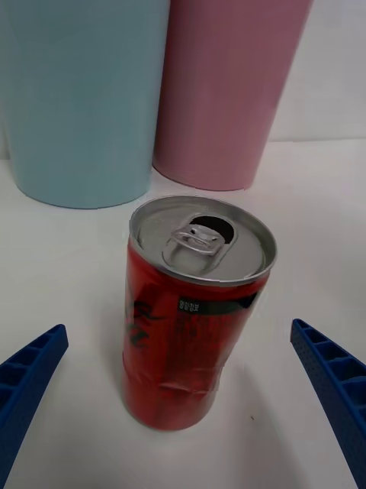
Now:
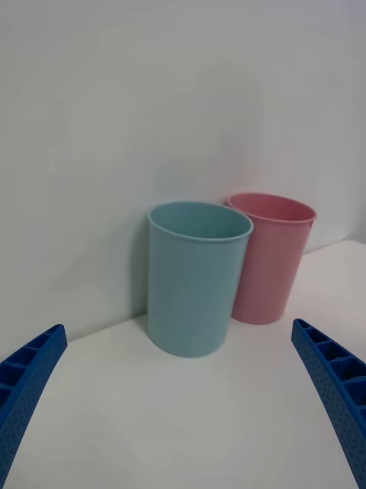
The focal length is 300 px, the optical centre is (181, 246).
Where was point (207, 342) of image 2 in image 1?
[101, 177]
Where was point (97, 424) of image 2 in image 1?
out of view
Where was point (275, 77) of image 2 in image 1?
out of view
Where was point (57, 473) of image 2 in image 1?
out of view
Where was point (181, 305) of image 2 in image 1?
[32, 77]
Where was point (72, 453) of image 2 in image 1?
out of view
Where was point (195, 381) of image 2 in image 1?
[64, 231]
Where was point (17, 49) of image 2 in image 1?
out of view
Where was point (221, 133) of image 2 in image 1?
out of view
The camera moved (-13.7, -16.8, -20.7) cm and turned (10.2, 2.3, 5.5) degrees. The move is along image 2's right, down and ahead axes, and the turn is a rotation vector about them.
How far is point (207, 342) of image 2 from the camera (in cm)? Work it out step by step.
Match in image 1: (101, 177)
Lens distortion: small
Without the rotation = (101, 177) rotated by (-10.2, -2.3, -5.5) degrees = (86, 239)
Shift in x = 86 - 207 = -121 px
Pixels from centre = 86 - 181 = -95 px
Depth = (focal length · move right - pixels from centre · move ahead) / shift = (300 · (-13.7) - (-95) · (-20.7)) / (-121) = (-4110 - 1966.5) / (-121) = -6076.5 / (-121) = 50.2 cm
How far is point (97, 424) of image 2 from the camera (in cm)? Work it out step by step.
Match in image 1: out of view, so can't triangulate
Estimated depth ≈ 39.5 cm
